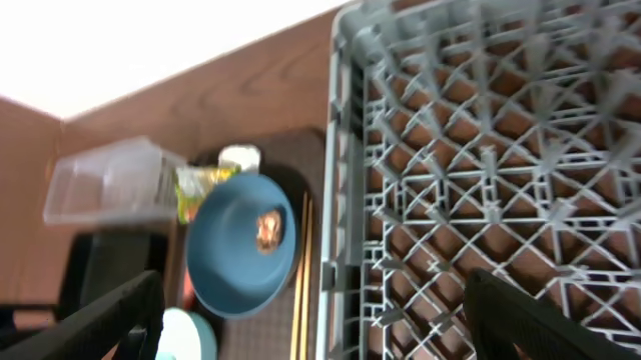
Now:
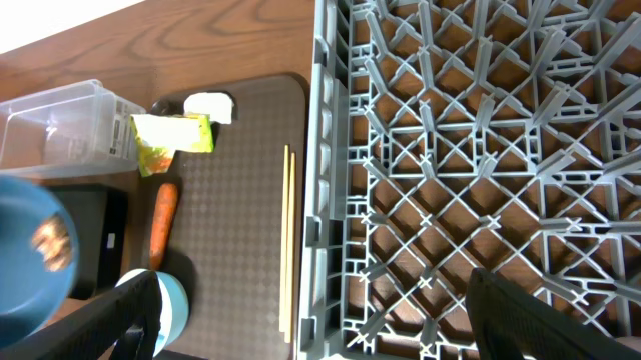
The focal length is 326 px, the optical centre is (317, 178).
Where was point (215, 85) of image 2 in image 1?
[247, 138]
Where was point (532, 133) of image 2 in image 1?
[540, 180]
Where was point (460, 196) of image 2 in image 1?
[472, 242]
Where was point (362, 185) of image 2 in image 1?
[378, 231]
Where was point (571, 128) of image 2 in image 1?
[583, 174]
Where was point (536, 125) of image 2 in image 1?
[544, 172]
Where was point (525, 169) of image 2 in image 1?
[536, 215]
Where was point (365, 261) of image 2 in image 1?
[382, 306]
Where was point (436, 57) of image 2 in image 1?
[443, 110]
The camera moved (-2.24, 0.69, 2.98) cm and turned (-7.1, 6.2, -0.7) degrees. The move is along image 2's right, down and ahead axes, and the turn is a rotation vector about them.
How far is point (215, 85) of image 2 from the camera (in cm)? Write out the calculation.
In image 1: (247, 138)
Lens distortion: small
Corrected for the turn = (247, 138) rotated by (7.1, -6.2, 0.7) degrees = (208, 93)
Disparity in y = 93 - 85 = 8 px, too small to triangulate
Depth by eye ≈ 51.8 cm
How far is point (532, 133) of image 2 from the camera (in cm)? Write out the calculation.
In image 1: (540, 180)
Lens distortion: small
Corrected for the turn = (540, 180) rotated by (7.1, -6.2, 0.7) degrees = (493, 143)
Disparity in x = 493 - 532 = -39 px
Pixels from centre = 493 - 317 = 176 px
Depth = (focal length * move right - pixels from centre * move ahead) / disparity = (326 * (-2.24) - 176 * 2.98) / (-39) = (-730.24 - 524.48) / (-39) = -1254.72 / (-39) = 32.2 cm
